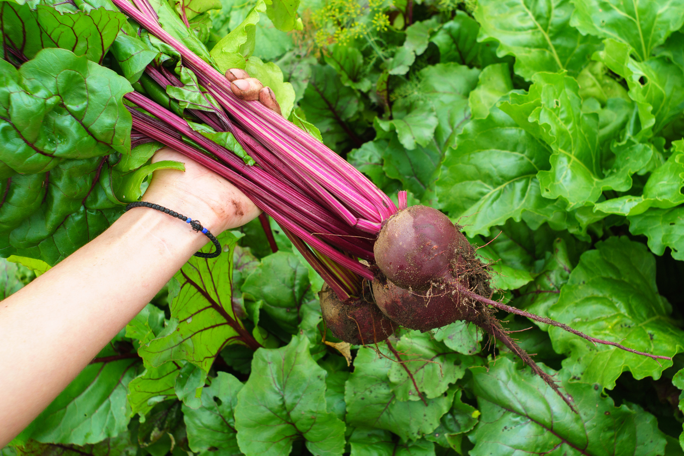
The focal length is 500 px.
est. length of the black beaded bracelet (inches): 2.4
greater camera distance (the veined green leaf seen at [199, 313], the black beaded bracelet): veined green leaf
the beet root seen at [425, 306] ↔ the black beaded bracelet seen at [186, 220] distance (inches): 6.6
